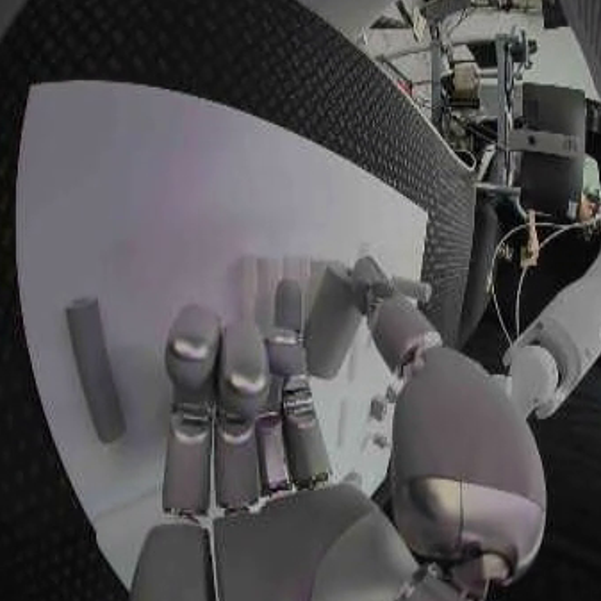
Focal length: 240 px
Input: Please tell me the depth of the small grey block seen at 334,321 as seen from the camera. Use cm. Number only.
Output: 14.9
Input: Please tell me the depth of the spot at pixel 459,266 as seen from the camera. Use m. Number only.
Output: 0.484
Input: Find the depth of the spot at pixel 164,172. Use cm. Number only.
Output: 10.0
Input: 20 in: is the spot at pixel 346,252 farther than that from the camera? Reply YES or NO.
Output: NO.
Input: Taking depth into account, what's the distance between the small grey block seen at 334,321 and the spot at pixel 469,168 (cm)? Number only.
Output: 50.3
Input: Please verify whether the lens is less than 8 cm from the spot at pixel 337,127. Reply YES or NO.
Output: NO.
